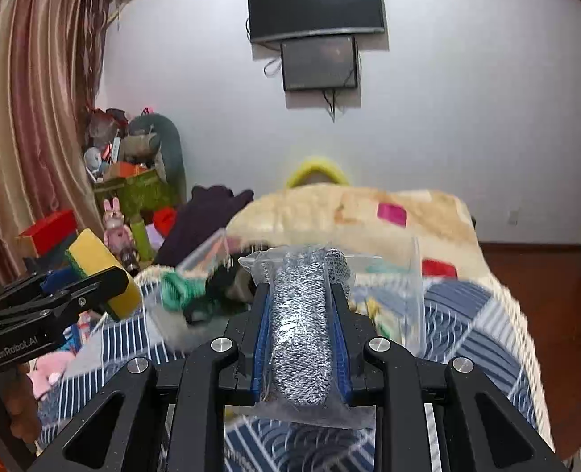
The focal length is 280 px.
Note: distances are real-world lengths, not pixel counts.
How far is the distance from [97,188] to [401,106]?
1885 mm

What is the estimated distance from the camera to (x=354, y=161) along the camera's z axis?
4.902 feet

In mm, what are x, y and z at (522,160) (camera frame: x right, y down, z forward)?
(1400, -441, 1179)

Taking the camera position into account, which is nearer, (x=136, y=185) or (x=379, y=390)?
(x=379, y=390)

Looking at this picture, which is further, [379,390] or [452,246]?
[452,246]

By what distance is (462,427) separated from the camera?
0.150ft

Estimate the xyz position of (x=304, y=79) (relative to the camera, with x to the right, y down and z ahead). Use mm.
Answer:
(68, -818, 1282)

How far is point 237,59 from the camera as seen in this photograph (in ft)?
4.48

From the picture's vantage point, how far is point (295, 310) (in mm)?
109

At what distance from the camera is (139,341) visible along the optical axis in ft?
0.98

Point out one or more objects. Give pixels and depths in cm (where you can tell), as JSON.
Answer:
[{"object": "bagged steel-wool scourer", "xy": [302, 332], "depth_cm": 10.0}, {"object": "wall-mounted screen", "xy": [316, 4], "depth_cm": 106.7}, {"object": "curtain", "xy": [14, 109]}]

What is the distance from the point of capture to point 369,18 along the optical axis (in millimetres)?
1046

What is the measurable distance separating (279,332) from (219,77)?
1724mm

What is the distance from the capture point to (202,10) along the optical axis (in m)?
1.24

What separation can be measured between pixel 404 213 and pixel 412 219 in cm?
3.2

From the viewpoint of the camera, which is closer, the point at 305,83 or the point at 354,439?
the point at 354,439

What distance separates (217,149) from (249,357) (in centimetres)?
175.2

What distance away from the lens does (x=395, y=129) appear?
1349 mm
